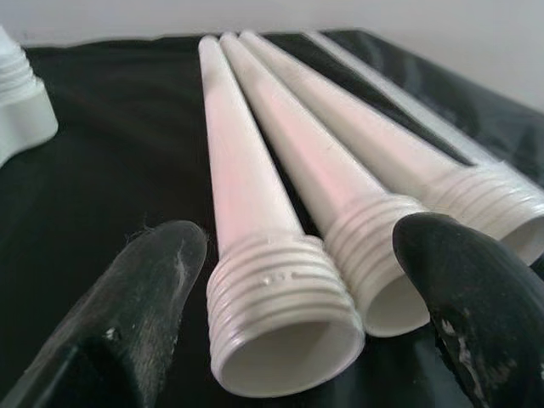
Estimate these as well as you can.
Need to know if point x=478, y=210 is further from the camera than point x=274, y=81.
a: No b: Yes
a
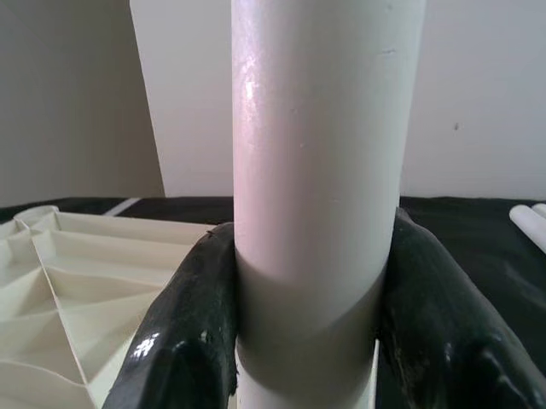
Need to know if point x=323, y=128 is further from the camera than point x=100, y=221.
a: Yes b: No
b
